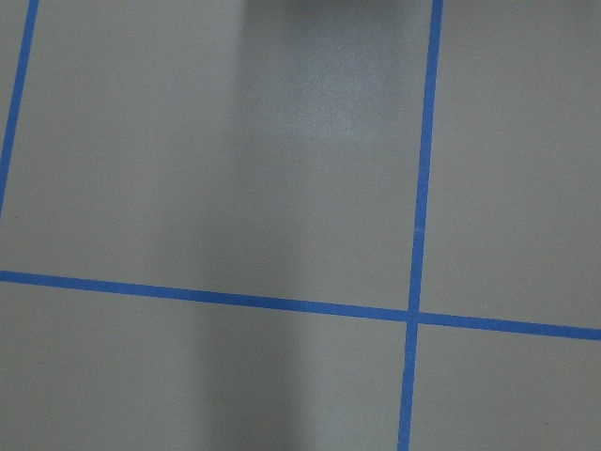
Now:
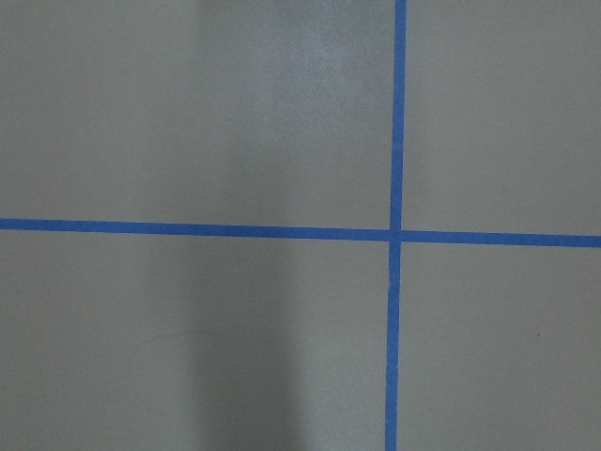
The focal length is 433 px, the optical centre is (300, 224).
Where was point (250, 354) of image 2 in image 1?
[264, 425]
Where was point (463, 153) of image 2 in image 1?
[482, 240]
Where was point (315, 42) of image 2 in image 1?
[346, 123]
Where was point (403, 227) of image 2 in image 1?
[421, 310]
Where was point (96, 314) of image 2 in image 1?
[116, 375]
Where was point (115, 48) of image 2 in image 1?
[152, 116]
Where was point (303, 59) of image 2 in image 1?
[333, 139]
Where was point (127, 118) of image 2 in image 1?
[159, 185]
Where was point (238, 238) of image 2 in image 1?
[260, 309]
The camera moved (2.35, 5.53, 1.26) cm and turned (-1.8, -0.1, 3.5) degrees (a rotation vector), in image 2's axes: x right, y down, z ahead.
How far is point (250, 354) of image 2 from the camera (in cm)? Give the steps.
Same point in image 1: (264, 425)
Lens distortion: small
Without the rotation = (264, 425) rotated by (1.8, 0.1, -3.5) degrees = (277, 410)
Disparity in y = 410 - 354 = 56 px
Pixels from centre = 410 - 224 = 186 px
Depth = (focal length * move down - pixels from centre * move ahead) / disparity = (433 * 5.53 - 186 * 1.26) / 56 = (2394.49 - 234.36) / 56 = 2160.13 / 56 = 38.6 cm
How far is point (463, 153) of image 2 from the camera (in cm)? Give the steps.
Same point in image 1: (482, 240)
Lens distortion: small
Without the rotation = (482, 240) rotated by (1.8, 0.1, -3.5) degrees = (483, 215)
Disparity in y = 215 - 153 = 62 px
Pixels from centre = 215 - 224 = -9 px
Depth = (focal length * move down - pixels from centre * move ahead) / disparity = (433 * 5.53 - (-9) * 1.26) / 62 = (2394.49 - (-11.34)) / 62 = 2405.83 / 62 = 38.8 cm
